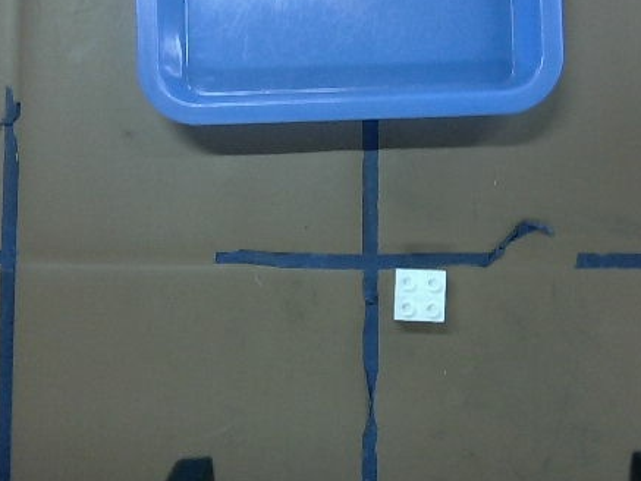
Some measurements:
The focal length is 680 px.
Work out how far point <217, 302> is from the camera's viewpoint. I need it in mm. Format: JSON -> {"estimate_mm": 453}
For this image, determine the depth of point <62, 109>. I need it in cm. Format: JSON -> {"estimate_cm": 46}
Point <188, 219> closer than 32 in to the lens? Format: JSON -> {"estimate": true}
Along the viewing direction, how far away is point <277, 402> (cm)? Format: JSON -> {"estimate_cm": 45}
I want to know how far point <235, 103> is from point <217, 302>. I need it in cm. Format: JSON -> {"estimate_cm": 13}
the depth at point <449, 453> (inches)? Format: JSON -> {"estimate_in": 17}
